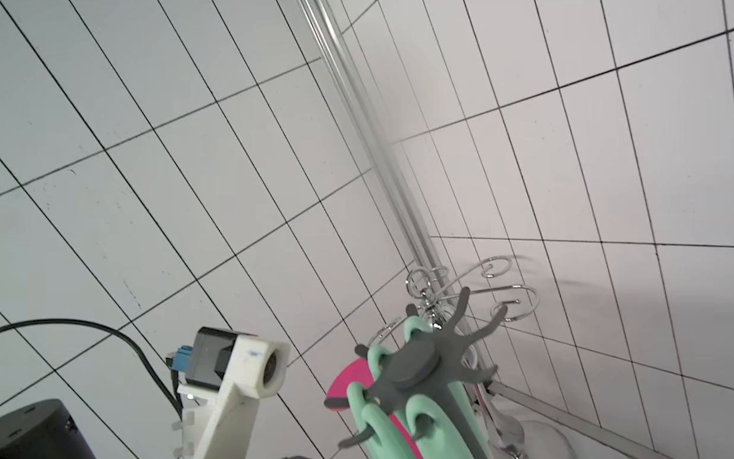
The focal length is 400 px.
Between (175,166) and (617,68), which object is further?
(175,166)

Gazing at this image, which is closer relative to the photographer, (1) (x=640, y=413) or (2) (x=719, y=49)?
(2) (x=719, y=49)

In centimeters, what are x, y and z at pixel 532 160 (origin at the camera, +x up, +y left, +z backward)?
(7.2, -18.6, -42.8)

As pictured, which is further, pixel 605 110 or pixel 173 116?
pixel 173 116

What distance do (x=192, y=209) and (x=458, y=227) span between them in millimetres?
363

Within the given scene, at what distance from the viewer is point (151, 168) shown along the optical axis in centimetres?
53.9

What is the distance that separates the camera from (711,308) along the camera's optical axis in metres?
0.328

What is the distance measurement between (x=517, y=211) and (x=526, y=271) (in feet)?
0.292

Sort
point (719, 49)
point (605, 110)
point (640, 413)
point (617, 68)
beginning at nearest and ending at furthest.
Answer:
point (719, 49), point (617, 68), point (605, 110), point (640, 413)

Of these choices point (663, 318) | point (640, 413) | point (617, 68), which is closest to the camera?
point (617, 68)

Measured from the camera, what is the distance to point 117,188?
20.65 inches

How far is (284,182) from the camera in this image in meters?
0.610

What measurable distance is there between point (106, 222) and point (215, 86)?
202 mm

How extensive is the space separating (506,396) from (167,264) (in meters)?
0.582

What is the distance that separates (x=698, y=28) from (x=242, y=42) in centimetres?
51.9

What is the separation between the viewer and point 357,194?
661 mm

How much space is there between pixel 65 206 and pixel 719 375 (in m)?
0.721

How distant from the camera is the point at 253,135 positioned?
59.1 cm

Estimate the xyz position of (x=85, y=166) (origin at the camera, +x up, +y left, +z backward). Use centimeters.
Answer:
(6.2, 30.7, -51.3)

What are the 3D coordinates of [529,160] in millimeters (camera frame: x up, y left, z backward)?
(72, -183, -432)

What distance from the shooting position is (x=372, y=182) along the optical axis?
26.49 inches

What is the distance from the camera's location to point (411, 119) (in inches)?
22.61

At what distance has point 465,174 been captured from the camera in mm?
532
